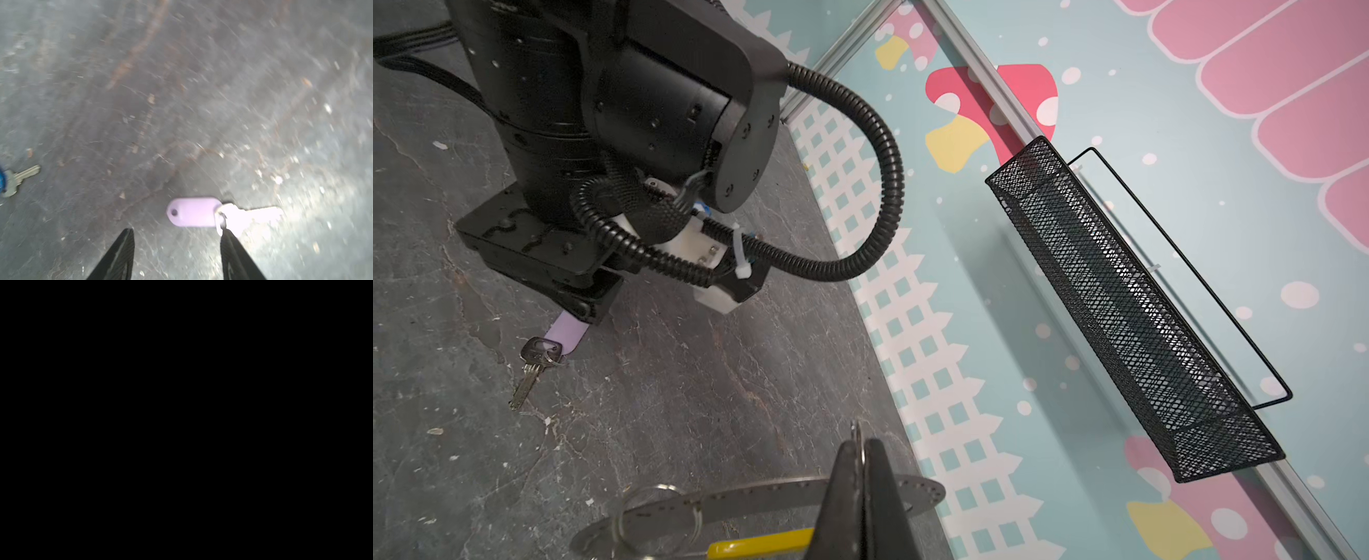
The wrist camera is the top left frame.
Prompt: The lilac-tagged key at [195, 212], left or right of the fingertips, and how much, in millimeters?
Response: Right: 19 millimeters.

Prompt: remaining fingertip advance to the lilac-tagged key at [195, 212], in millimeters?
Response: Approximately 49 millimeters.

